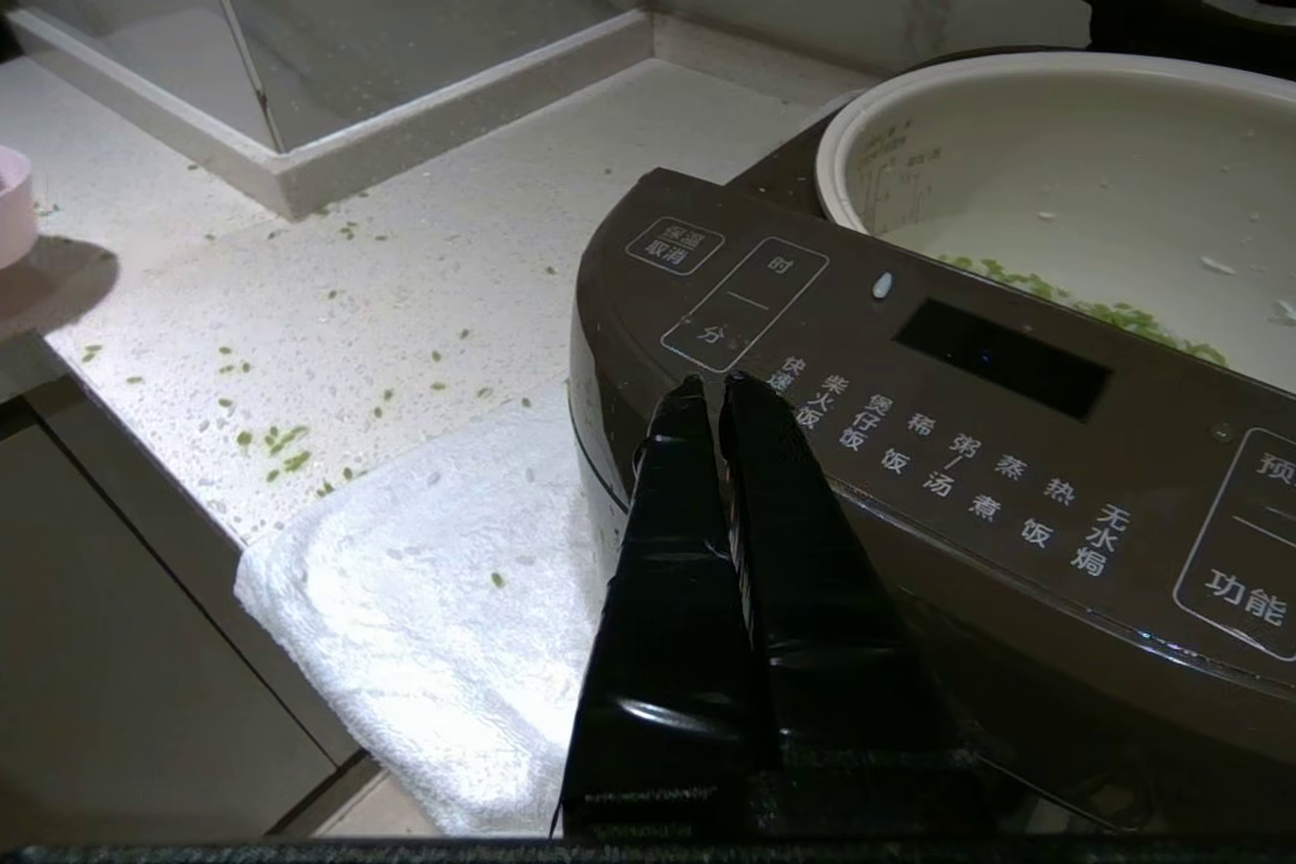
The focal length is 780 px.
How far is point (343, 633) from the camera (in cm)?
33.9
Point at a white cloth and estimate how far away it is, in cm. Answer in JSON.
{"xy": [439, 655], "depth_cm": 33.1}
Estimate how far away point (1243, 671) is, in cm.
12.2
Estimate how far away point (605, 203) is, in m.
0.59
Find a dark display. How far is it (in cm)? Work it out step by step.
Location: (957, 337)
Opposite edges: (912, 318), (1099, 396)
Span in the image = sqrt((1099 - 912)^2 + (396 - 318)^2) = 203 px
Real span ≈ 4.2 cm
Distance = focal length * real span / span in the image = 780 * 4.2 / 203 = 16.1 cm
